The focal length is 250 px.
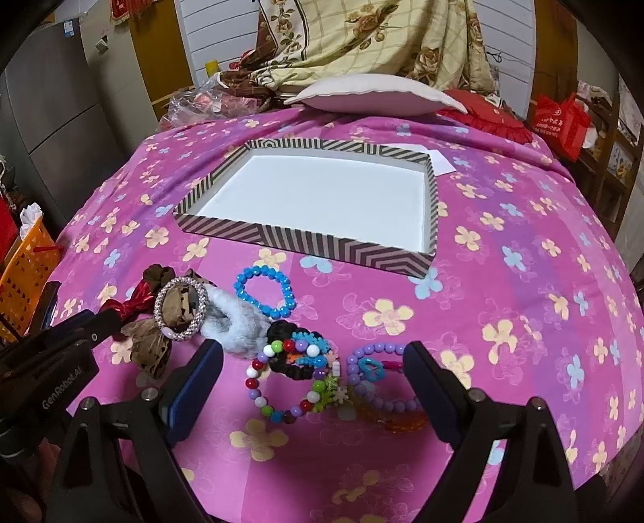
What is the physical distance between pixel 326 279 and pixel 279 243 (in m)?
0.07

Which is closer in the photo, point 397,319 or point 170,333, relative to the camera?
point 170,333

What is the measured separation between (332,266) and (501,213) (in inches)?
11.23

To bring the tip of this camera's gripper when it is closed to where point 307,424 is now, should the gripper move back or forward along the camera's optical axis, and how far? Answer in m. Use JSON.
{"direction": "forward", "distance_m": 0.037}

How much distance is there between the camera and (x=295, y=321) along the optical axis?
223 mm

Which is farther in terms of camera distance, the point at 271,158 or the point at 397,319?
the point at 271,158

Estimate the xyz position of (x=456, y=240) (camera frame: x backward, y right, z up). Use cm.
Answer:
(-26.2, 17.9, 4.3)

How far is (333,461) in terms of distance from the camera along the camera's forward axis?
0.479 ft

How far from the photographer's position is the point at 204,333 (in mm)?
177

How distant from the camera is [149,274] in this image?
0.723ft

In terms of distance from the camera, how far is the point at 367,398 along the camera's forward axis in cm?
16.6

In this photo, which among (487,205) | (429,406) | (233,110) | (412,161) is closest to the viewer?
(429,406)

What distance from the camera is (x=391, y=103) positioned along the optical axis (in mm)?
453

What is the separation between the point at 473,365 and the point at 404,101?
1.825 feet

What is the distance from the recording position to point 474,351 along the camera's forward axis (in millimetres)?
181

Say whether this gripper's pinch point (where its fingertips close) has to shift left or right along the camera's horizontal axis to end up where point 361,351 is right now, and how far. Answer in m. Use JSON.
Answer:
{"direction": "right", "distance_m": 0.040}

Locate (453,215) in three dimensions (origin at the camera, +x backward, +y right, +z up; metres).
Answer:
(-0.290, 0.195, 0.082)

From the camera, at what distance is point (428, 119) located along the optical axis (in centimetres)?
49.7

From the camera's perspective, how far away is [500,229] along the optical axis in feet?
0.88

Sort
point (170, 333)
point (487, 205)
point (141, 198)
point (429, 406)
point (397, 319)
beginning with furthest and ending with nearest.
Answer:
point (141, 198) → point (487, 205) → point (397, 319) → point (170, 333) → point (429, 406)

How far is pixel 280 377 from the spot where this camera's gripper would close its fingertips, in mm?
84

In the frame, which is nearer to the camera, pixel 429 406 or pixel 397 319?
pixel 429 406

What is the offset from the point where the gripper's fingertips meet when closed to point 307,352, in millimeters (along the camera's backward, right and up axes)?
(-45, -3, -20)

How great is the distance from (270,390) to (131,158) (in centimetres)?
84.8

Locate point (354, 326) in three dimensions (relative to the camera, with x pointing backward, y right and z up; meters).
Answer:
(-0.214, 0.039, -0.045)

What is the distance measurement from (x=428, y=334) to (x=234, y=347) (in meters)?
0.16

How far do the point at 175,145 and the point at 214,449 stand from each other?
29.91 inches
